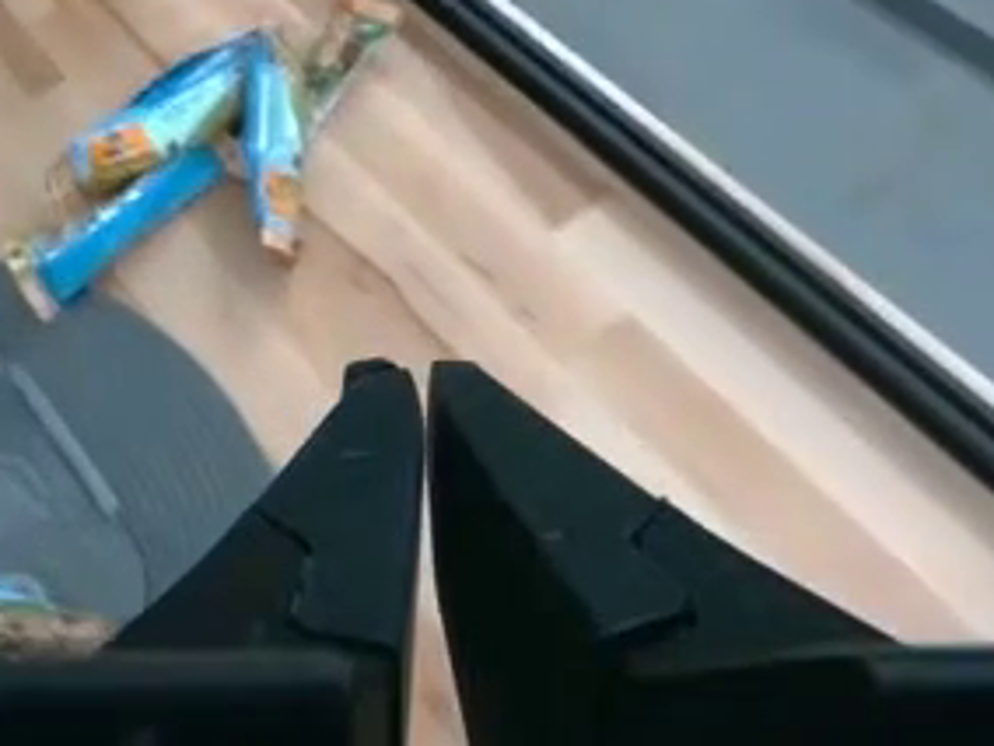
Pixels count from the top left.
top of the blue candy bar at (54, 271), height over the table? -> around 26 mm
